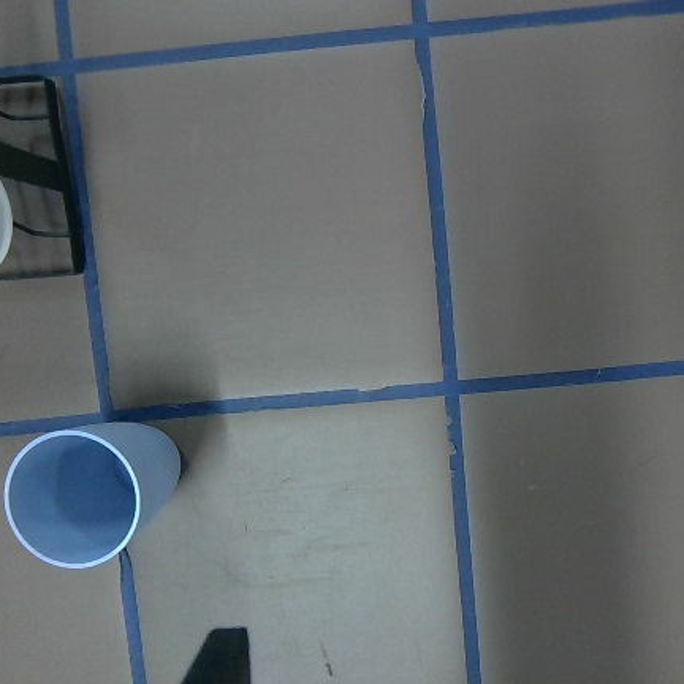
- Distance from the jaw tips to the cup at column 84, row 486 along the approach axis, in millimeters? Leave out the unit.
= 329
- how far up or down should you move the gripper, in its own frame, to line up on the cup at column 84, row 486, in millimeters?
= 47 down
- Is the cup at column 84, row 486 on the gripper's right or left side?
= left
